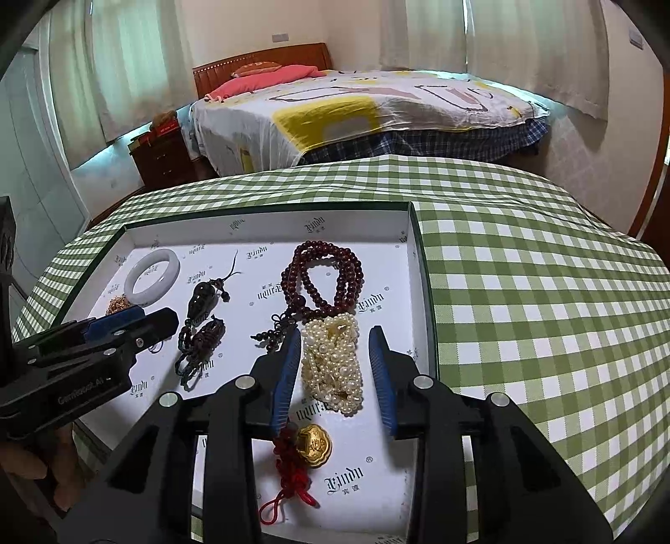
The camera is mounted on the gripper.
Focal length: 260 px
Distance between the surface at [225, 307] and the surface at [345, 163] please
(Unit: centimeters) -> 27.9 centimeters
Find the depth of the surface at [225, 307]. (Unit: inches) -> 6.9 inches
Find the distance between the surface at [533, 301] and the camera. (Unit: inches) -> 5.8 inches
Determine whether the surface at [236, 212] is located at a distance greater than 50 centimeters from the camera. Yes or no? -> No
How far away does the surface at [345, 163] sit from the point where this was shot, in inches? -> 14.2 inches
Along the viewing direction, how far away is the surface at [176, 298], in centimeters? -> 18.7 centimeters
